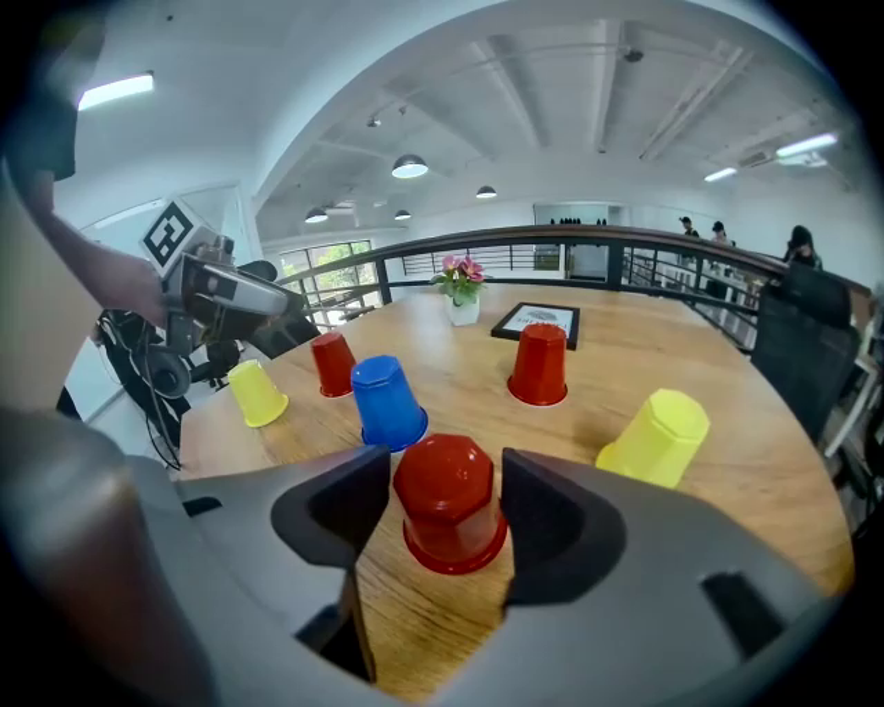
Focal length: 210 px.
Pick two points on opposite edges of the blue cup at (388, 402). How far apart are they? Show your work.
Physical size ≈ 5.3 cm
Endpoints: (360, 416), (411, 391)
Size in the image = √((411 - 360)² + (416 - 391)²) = 57 px
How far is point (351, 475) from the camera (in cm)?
6.4
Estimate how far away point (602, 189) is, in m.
3.61
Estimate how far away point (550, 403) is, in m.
0.22
